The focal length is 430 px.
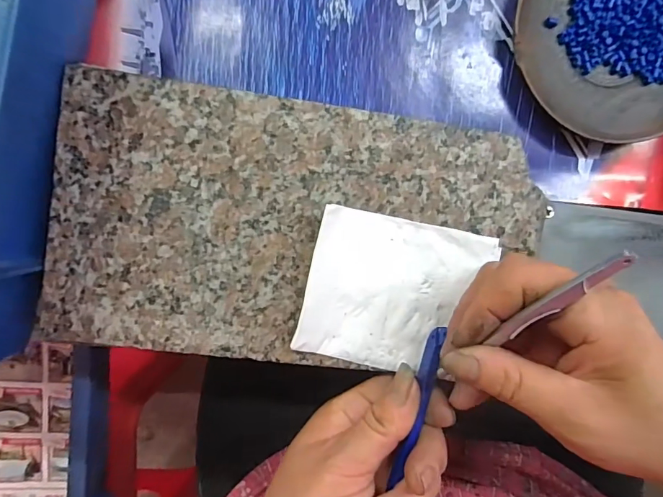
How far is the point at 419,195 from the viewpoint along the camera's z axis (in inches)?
8.55

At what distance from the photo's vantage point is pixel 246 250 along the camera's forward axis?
0.724 feet

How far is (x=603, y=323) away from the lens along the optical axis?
152 mm

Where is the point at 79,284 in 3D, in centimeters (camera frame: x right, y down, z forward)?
(-12.2, 1.8, 22.3)

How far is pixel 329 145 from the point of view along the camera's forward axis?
216 mm

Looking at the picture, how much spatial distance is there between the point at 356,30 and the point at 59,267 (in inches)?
7.64

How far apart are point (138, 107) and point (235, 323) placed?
11.4 cm

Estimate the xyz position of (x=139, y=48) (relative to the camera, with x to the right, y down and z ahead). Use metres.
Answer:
(-0.100, -0.105, 0.237)

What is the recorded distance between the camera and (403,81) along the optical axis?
0.775 feet

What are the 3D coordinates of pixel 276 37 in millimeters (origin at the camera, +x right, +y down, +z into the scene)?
(-29, -113, 236)

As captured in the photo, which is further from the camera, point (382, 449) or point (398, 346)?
point (398, 346)

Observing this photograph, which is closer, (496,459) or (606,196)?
(606,196)

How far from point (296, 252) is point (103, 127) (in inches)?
4.30

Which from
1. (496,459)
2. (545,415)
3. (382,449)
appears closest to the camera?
(545,415)

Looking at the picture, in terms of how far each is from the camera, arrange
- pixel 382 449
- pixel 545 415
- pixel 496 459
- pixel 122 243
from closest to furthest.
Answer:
pixel 545 415 < pixel 382 449 < pixel 122 243 < pixel 496 459

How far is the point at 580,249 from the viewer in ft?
0.757

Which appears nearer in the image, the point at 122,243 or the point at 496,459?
the point at 122,243

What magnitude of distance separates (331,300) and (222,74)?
0.135m

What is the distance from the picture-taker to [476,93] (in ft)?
0.774

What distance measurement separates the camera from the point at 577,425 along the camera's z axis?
0.162 meters

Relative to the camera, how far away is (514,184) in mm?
216

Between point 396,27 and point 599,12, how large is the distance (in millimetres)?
110

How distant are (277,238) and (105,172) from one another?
0.087 metres
